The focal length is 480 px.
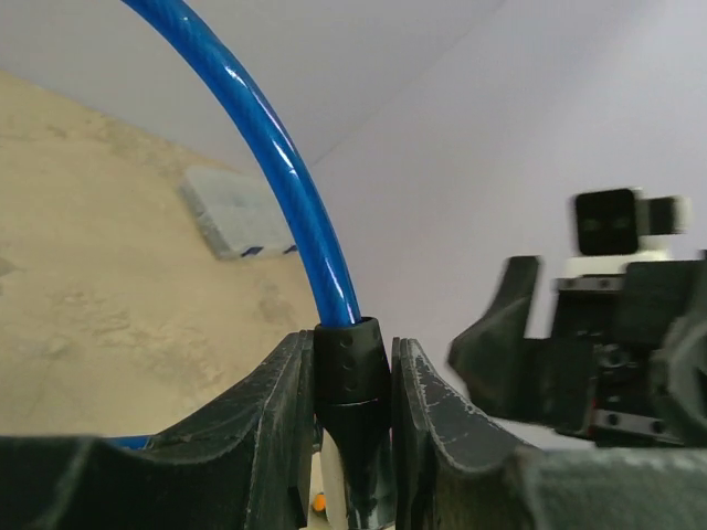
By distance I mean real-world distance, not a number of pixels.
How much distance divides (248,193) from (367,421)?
0.649 m

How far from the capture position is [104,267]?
48.9 cm

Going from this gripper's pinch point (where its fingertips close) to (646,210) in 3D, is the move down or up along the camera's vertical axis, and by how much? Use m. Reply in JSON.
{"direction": "up", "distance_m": 0.059}

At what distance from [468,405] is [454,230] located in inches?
28.26

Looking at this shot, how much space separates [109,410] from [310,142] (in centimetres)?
60.8

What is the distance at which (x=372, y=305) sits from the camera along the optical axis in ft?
2.751

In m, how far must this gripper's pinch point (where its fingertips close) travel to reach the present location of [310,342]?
0.020

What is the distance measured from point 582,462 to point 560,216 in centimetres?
74.0

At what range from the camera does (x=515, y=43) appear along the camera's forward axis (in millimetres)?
778

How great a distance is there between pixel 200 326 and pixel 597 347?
42.7 cm

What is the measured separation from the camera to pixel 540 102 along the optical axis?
2.437 ft

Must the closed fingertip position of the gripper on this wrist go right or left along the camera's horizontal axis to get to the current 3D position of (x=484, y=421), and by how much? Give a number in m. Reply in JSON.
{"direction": "right", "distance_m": 0.020}

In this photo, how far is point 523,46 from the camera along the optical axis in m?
0.771

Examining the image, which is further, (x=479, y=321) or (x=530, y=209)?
(x=530, y=209)

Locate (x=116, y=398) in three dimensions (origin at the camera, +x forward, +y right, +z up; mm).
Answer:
(414, -201, -113)

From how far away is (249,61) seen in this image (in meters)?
0.676

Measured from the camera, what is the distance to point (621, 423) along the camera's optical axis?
23.1cm

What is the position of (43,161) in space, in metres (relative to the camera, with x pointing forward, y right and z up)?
(0.509, -0.320, 0.107)

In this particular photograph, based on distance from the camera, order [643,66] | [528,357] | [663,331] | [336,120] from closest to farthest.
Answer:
1. [663,331]
2. [528,357]
3. [643,66]
4. [336,120]

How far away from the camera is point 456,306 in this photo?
2.509 ft

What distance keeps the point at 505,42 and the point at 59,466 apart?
0.892 m

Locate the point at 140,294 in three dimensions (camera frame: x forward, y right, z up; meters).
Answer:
(0.505, -0.219, -0.030)

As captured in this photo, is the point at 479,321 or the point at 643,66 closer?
the point at 479,321

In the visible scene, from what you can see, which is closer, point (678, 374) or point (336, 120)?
point (678, 374)

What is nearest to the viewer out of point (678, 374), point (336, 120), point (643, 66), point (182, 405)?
point (678, 374)

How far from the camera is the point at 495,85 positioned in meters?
0.785

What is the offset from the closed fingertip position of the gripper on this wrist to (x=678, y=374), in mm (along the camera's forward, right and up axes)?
(31, 127, -18)
